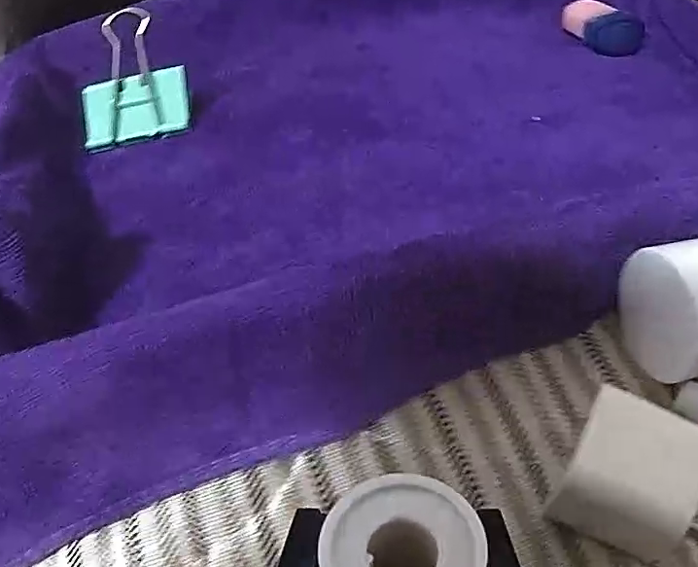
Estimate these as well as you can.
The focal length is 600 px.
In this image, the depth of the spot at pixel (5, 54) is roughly 0.283 m.
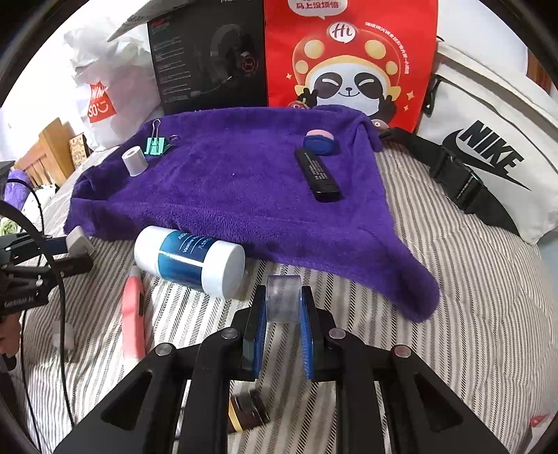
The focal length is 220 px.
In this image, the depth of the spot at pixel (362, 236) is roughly 0.118 m.
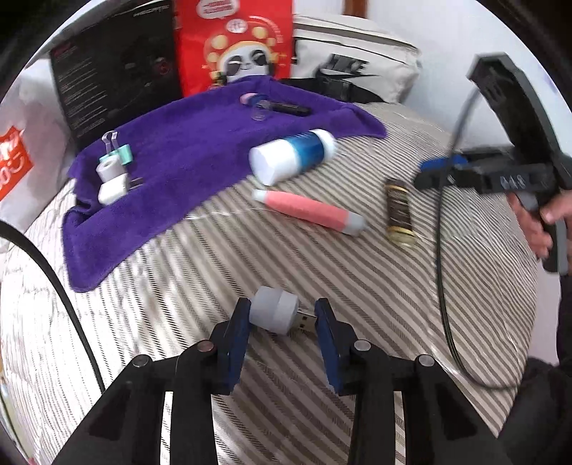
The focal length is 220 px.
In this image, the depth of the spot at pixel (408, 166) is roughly 0.224 m.
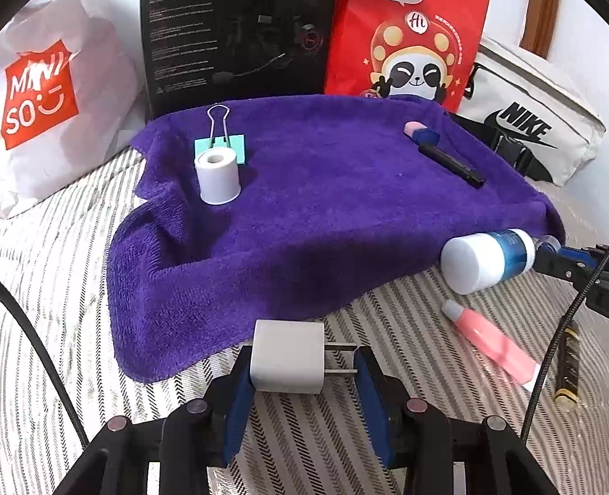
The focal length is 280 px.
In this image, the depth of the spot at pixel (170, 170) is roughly 0.169 m.
